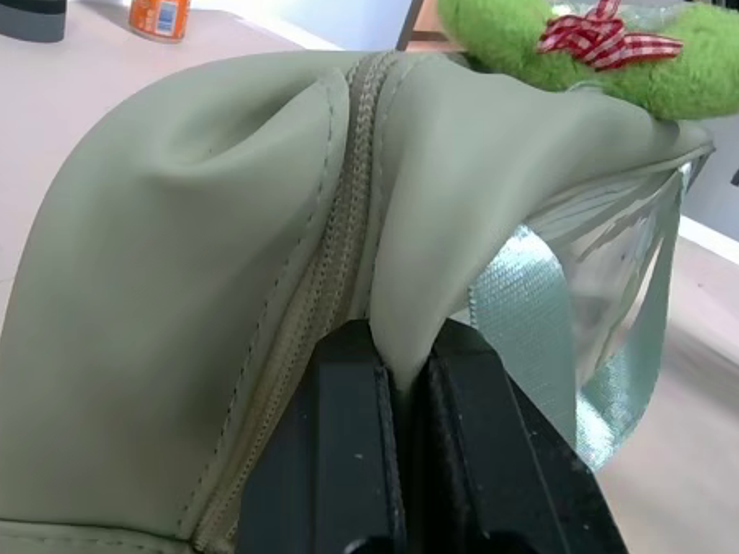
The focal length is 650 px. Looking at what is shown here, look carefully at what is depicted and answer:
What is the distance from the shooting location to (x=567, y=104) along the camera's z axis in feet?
0.381

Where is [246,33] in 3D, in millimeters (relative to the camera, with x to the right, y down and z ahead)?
(-145, -288, 761)

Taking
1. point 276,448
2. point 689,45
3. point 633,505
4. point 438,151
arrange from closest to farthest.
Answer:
1. point 276,448
2. point 438,151
3. point 689,45
4. point 633,505

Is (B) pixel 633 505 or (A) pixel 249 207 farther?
(B) pixel 633 505

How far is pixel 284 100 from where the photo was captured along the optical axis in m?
0.108

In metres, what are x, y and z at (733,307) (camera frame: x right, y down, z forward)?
(0.300, 0.025, 0.539)

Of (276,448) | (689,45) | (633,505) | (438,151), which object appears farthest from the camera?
(633,505)

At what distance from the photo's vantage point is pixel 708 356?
0.438m

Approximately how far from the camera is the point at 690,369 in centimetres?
41.1

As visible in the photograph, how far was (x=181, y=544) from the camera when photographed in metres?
0.101

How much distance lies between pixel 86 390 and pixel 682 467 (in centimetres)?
30.3

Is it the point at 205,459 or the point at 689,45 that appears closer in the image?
the point at 205,459

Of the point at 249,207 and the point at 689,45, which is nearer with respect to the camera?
the point at 249,207

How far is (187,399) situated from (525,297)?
58 millimetres

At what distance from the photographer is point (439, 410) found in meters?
0.068

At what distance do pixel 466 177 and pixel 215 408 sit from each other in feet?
0.174

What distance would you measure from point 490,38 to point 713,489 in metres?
0.264

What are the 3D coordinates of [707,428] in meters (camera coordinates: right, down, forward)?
(0.186, 0.084, 0.357)

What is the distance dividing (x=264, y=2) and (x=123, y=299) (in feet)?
2.839

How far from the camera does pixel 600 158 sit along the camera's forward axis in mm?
121

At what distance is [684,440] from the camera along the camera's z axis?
1.109ft

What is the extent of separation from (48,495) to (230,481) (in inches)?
1.23

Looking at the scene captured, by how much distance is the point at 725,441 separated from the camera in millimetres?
351
